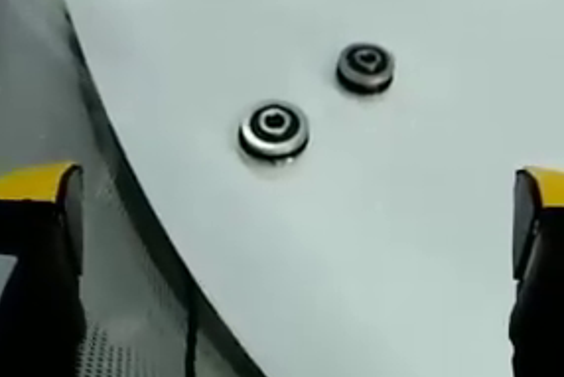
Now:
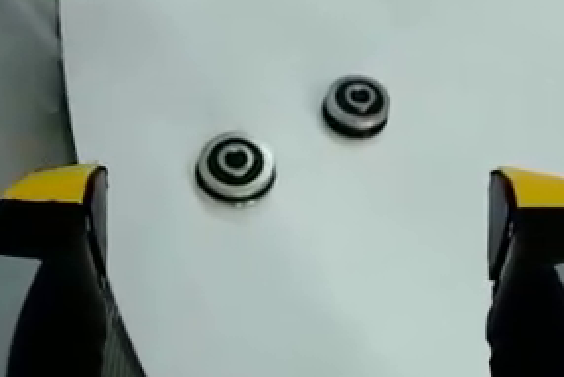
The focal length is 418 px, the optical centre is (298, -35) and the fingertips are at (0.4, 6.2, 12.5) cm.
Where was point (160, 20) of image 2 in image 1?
[169, 15]
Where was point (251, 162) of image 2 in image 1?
[288, 123]
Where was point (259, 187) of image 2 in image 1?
[296, 144]
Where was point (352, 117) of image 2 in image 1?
[363, 76]
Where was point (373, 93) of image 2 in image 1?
[379, 56]
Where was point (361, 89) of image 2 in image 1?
[368, 53]
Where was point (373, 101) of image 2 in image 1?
[379, 62]
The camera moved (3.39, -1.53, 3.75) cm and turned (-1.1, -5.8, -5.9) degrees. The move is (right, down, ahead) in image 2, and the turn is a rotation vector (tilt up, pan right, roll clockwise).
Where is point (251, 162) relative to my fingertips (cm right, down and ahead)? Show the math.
Same point in image 1: (288, 123)
Lens distortion: noticeable, but triangulation still works here
Corrected for the turn = (288, 123) rotated by (1.1, 5.8, 5.9) degrees = (315, 114)
Shift in x = 315 − 251 = 64 px
Pixels from centre = 315 − 298 = 17 px
Depth = (focal length × move right − pixels from centre × move ahead) ÷ shift = (418 × 3.39 − 17 × 3.75) ÷ 64 = (1417.02 − 63.75) ÷ 64 = 1353.27 ÷ 64 = 21.1 cm
Right of the camera ≈ -2.6 cm
Down from the camera ≈ 10.8 cm
Offset = (right, down, depth) − fingertips = (-2.6, 10.8, 21.1) − (0.4, 6.2, 12.5) = (-3.0, 4.6, 8.6) cm
Between the fingers? no
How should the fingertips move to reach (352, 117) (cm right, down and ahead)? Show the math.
Same point in image 1: (363, 76)
Lens distortion: small
Corrected for the turn = (363, 76) rotated by (1.1, 5.8, 5.9) degrees = (395, 78)
Shift in x = 395 − 352 = 43 px
Pixels from centre = 395 − 298 = 97 px
Depth = (focal length × move right − pixels from centre × move ahead) ÷ shift = (418 × 3.39 − 97 × 3.75) ÷ 43 = (1417.02 − 363.75) ÷ 43 = 1053.27 ÷ 43 = 24.5 cm
Right of the camera ≈ 3.3 cm
Down from the camera ≈ 9.3 cm
Offset = (right, down, depth) − fingertips = (3.3, 9.3, 24.5) − (0.4, 6.2, 12.5) = (2.9, 3.1, 12.0) cm
Between the fingers? no
